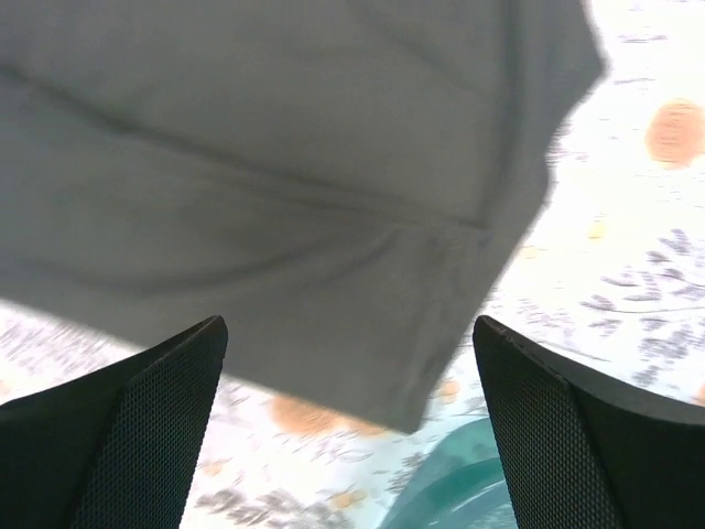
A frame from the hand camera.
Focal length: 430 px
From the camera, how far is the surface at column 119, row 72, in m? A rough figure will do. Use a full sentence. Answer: The surface at column 119, row 72 lies at roughly 0.21 m from the camera.
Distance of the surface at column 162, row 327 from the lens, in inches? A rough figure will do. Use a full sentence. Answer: The surface at column 162, row 327 appears at a camera distance of 10 in.
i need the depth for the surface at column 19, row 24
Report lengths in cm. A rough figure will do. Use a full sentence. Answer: Seen from the camera, the surface at column 19, row 24 lies at a depth of 20 cm.
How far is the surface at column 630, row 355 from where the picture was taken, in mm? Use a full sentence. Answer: Seen from the camera, the surface at column 630, row 355 lies at a depth of 276 mm.
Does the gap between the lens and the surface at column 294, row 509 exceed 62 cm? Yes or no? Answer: No
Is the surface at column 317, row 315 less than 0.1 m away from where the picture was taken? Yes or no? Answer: No
